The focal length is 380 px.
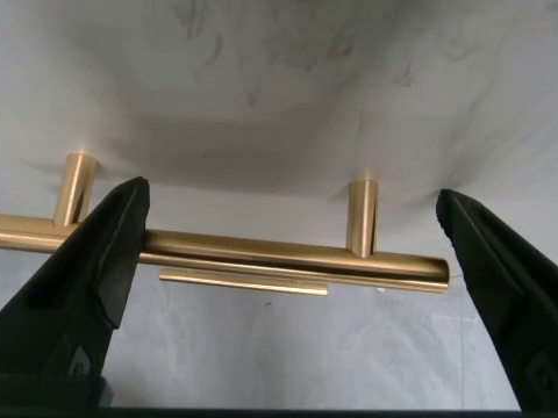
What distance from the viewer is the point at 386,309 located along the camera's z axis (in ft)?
1.667

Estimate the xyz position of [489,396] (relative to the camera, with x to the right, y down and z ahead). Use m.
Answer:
(0.267, 0.238, 0.489)

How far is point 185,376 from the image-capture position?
473 millimetres

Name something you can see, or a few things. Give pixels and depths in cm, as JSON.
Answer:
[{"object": "horizontal brass bar handle", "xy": [247, 247], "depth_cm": 12.7}]

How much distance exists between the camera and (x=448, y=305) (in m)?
0.516

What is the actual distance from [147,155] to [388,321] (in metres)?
0.444

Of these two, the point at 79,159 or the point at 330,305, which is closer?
the point at 79,159

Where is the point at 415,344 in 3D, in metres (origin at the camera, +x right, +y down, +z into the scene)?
(0.177, 0.176, 0.500)

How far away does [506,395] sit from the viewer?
485 mm

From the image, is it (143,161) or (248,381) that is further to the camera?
(248,381)

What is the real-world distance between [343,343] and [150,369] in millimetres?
246

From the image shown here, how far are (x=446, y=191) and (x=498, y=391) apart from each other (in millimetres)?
472

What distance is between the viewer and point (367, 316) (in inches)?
19.86

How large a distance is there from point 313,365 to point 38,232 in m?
0.426

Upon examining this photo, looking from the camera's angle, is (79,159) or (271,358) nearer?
(79,159)

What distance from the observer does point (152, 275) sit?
500 mm

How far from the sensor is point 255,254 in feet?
0.413

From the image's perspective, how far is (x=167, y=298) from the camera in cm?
49.4
